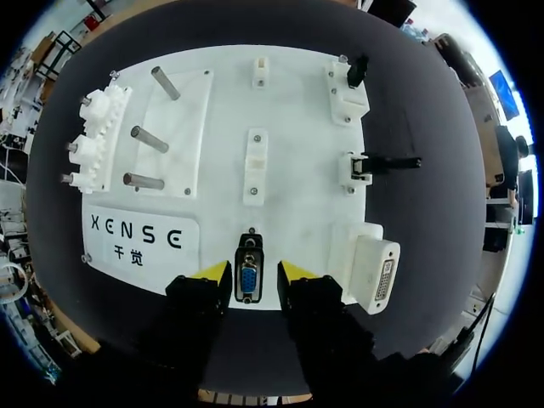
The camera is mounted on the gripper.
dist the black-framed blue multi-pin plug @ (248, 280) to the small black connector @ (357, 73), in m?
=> 0.163
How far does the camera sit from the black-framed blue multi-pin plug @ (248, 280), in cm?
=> 9.0
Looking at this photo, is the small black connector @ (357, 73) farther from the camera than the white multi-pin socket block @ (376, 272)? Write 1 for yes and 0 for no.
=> 1
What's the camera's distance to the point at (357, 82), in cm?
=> 10.7
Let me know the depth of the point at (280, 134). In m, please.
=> 0.135
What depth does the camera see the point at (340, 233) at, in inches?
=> 4.7
